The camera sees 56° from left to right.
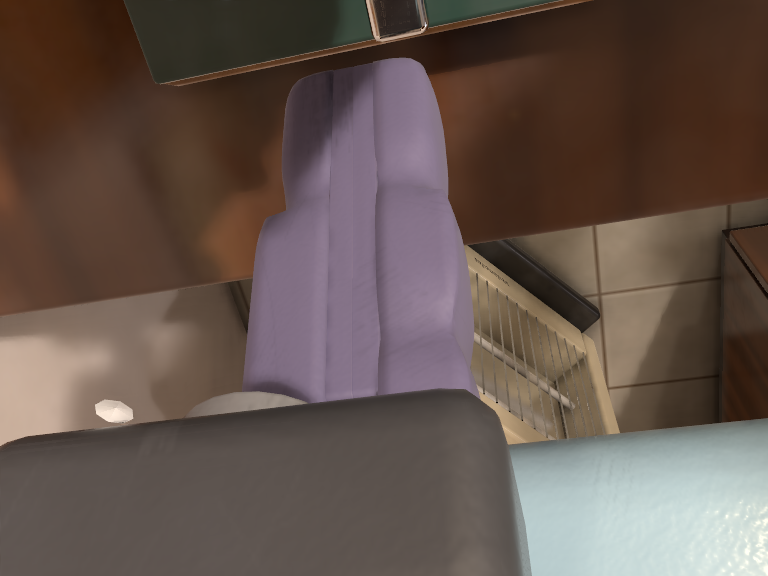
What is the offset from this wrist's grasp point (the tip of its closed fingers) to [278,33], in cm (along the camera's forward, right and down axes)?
(11.6, -3.2, -5.2)

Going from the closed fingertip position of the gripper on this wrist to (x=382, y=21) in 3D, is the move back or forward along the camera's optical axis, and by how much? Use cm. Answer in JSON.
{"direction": "forward", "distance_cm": 3.2}

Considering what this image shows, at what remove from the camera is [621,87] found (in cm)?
28.0

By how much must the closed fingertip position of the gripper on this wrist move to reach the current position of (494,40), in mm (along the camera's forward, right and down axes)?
(160, 44, -64)

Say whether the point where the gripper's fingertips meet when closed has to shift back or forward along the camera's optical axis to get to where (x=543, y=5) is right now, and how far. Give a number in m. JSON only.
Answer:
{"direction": "forward", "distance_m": 0.118}

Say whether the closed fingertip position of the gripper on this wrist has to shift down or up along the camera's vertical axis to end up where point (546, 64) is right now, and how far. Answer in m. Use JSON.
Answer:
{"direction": "up", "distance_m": 0.056}

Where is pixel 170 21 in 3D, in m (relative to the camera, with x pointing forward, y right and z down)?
(0.232, -0.068, -0.085)

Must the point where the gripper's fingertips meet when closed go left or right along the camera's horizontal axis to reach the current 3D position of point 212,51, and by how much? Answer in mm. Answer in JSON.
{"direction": "left", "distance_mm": 54}

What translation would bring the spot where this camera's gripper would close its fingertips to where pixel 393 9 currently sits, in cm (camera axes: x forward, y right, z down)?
(3.0, 0.4, -2.7)

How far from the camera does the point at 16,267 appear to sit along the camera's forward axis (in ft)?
1.13

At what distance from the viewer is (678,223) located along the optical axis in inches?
44.19

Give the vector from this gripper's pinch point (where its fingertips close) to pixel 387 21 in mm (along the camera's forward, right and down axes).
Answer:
(32, 3, -25)

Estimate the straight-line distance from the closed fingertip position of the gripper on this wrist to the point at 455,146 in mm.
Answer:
187

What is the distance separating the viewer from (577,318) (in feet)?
3.90

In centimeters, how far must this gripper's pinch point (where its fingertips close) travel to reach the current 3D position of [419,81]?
1.3

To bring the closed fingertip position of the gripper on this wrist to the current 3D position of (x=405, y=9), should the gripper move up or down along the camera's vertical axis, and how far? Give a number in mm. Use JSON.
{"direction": "up", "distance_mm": 26}

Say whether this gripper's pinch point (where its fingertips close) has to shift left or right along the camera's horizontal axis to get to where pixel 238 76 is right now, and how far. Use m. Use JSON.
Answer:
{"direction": "left", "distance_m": 0.056}
